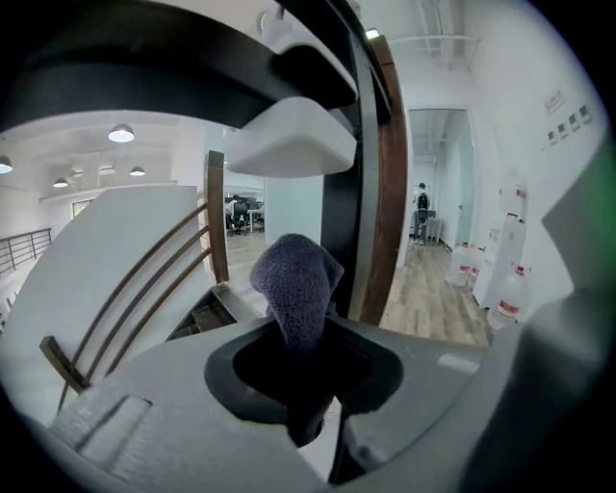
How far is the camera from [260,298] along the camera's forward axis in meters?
1.20

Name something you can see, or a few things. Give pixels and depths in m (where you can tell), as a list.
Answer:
- brown rail (389, 174): 0.277 m
- dark grey-blue cloth (297, 285)

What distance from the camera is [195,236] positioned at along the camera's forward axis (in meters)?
1.19

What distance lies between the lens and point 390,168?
0.900ft

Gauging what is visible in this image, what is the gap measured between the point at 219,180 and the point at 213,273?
0.93 metres

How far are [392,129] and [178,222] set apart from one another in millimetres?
1565

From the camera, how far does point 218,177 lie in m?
1.16

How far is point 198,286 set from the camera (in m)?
1.26

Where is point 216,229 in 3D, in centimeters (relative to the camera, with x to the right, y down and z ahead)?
(-85.4, -14.5, 123.7)

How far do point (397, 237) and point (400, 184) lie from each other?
119 millimetres

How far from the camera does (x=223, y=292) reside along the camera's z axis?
1.22 metres

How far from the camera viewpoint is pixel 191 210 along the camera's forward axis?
3.714 ft

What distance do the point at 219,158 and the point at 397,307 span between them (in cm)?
208.5

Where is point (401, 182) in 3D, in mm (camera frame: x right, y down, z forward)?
(210, -139, 275)

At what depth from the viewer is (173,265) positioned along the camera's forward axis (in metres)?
1.04
